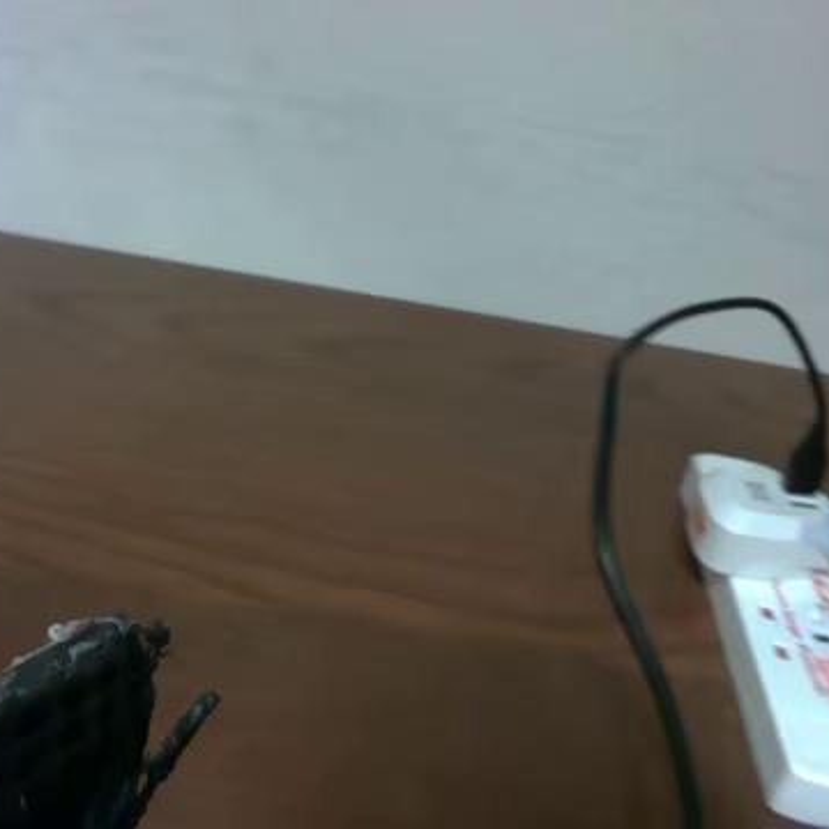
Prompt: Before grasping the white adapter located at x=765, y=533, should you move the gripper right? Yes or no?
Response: Yes

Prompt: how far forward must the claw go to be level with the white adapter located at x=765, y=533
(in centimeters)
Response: The axial distance from the jaws to the white adapter located at x=765, y=533 is 21.2 centimeters.

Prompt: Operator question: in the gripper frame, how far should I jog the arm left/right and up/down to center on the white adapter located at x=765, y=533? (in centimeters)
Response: Aligning the claw with the white adapter located at x=765, y=533 in gripper coordinates takes 11.3 centimeters right and 11.8 centimeters down.

